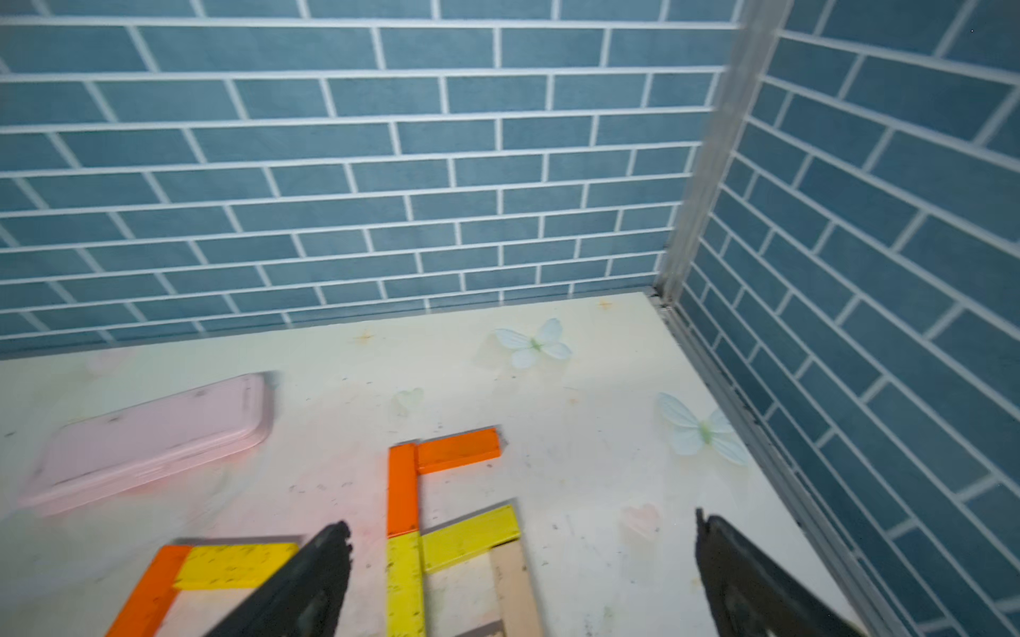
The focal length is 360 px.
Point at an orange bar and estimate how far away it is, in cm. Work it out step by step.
Pixel: (462, 449)
Endpoints: (417, 460), (498, 441)
Size in the image = √((498 - 417)² + (460 - 441)²) = 83 px
Physical size ≈ 9.0 cm
Depth = focal length · physical size / size in the image = 360 · 9.0 / 83 = 39.0 cm
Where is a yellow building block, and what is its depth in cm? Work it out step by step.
Pixel: (458, 542)
Endpoints: (423, 555), (516, 521)
Size in the image = √((516 - 423)² + (555 - 521)²) = 99 px
Physical size ≈ 9.0 cm
Depth = focal length · physical size / size in the image = 360 · 9.0 / 99 = 32.7 cm
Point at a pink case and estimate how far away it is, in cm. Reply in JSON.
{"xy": [129, 447], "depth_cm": 36.9}
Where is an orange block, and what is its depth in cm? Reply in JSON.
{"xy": [401, 511], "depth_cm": 34.9}
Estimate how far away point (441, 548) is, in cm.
32.9
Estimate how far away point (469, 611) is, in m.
0.308
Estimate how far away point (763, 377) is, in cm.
48.0
